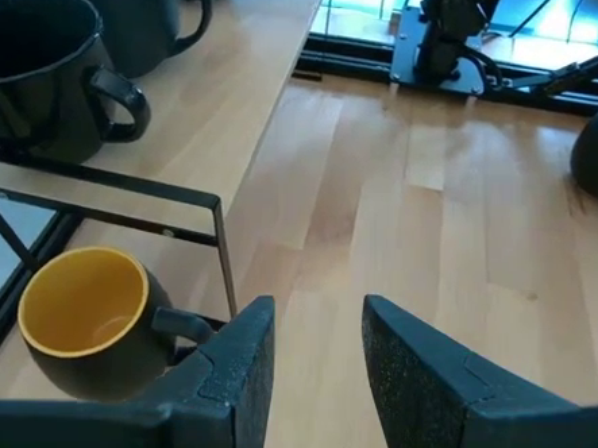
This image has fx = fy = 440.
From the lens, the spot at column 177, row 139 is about 33.0 centimetres away.
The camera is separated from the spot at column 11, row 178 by 29.7 centimetres.
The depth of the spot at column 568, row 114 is 62.1 centimetres.
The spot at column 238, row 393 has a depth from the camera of 6.0 centimetres.
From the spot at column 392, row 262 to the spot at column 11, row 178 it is 34.3 centimetres.
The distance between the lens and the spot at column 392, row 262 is 45.2 centimetres.
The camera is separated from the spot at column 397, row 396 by 8.3 centimetres.
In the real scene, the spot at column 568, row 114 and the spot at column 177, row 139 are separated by 55.4 centimetres, point to point.
